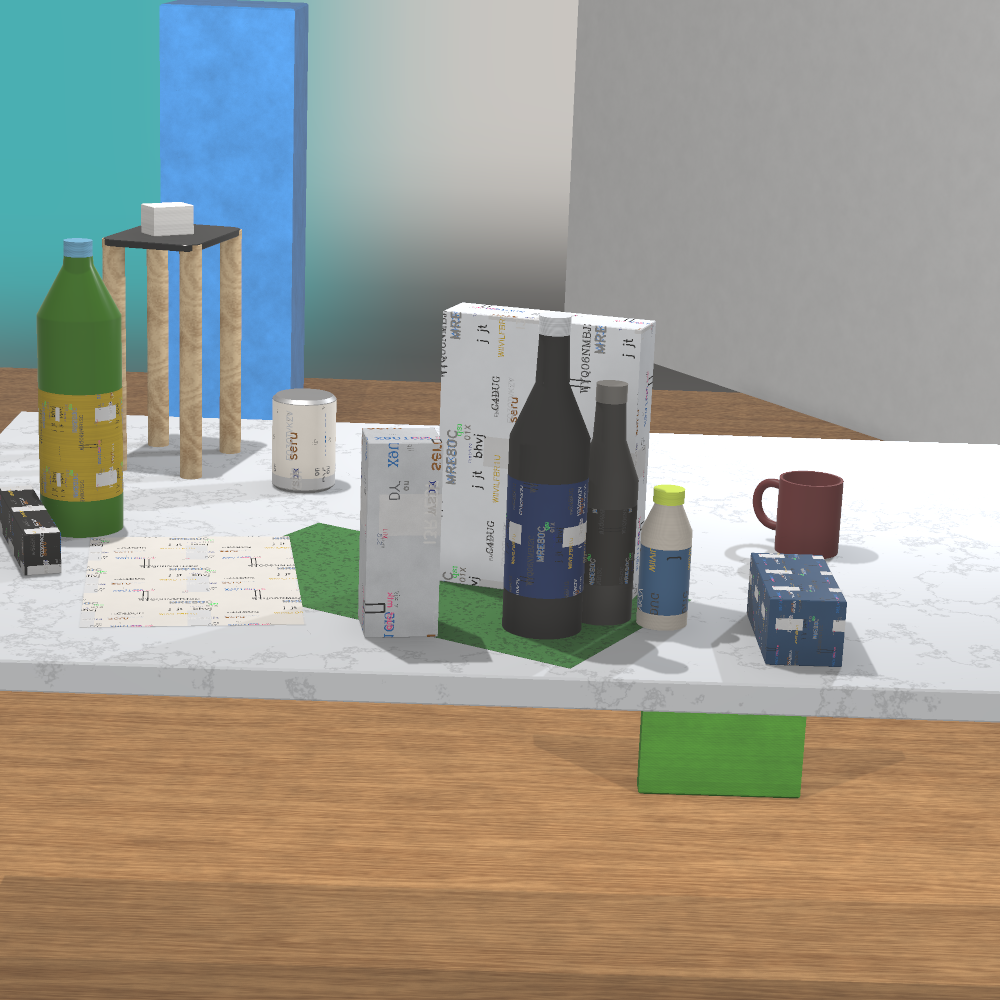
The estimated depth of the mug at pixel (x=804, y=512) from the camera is 2.3 meters.
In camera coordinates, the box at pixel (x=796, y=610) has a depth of 1.9 meters.
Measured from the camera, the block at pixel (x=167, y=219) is 2.5 meters away.
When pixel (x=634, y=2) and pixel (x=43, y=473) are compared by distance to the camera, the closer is pixel (x=43, y=473).
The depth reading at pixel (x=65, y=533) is 2.2 meters.
